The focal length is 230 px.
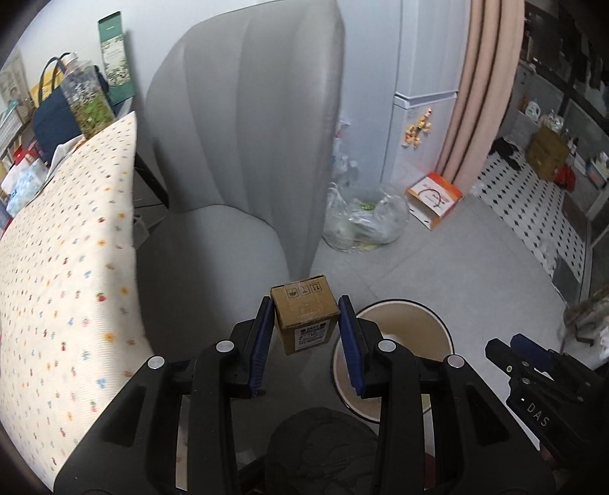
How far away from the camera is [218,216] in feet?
1.77

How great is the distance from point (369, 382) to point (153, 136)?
1.944 ft

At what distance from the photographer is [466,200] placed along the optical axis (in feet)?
3.58

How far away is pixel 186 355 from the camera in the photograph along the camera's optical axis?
0.36m

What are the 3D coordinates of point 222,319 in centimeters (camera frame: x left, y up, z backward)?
(15.1, -14.1, -40.0)

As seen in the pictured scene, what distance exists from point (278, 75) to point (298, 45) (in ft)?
0.22

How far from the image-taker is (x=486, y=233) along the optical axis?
0.96 m

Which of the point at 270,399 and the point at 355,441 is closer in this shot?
the point at 355,441

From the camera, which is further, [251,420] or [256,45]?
[251,420]

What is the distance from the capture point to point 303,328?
11.5 cm

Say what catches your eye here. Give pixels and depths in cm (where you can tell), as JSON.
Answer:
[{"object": "clear plastic bag", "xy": [365, 223]}, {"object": "tabletop", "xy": [64, 274]}, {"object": "grey chair", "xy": [243, 144], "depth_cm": 40.8}, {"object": "small cardboard box", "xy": [304, 322], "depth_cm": 11.1}]

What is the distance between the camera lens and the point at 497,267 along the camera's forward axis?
850mm

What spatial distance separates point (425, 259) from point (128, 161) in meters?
1.03

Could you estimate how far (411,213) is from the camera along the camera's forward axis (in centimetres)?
106.2

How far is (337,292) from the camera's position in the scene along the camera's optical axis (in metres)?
0.86

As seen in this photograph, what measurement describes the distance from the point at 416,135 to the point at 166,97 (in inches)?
31.99

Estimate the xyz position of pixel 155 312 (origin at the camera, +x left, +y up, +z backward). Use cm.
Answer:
(31.3, -14.6, -40.7)
